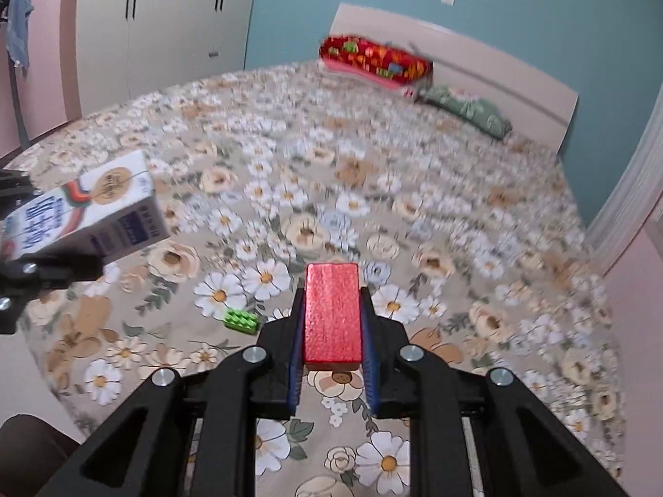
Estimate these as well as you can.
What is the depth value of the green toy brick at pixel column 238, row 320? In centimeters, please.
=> approximately 36.6 centimeters
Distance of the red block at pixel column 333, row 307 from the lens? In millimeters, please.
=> approximately 102 millimeters
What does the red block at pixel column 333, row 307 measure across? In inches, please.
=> approximately 0.8 inches
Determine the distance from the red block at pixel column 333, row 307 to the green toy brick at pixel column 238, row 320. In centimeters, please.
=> approximately 30.5 centimeters
